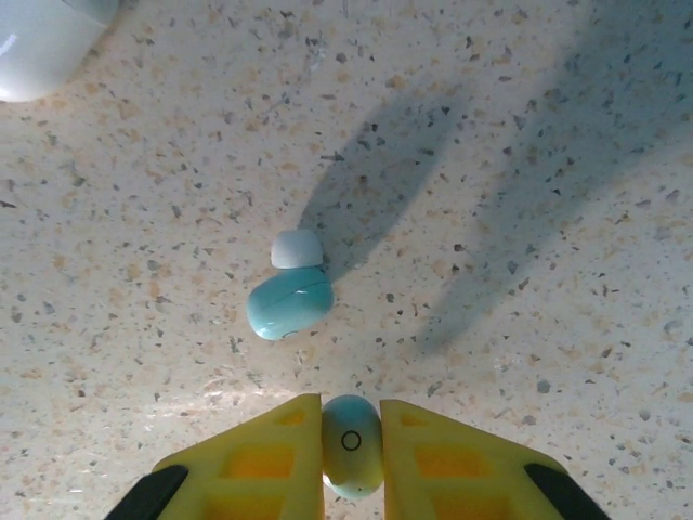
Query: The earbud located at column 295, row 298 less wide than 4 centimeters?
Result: Yes.
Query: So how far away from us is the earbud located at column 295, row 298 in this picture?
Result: 95 millimeters.
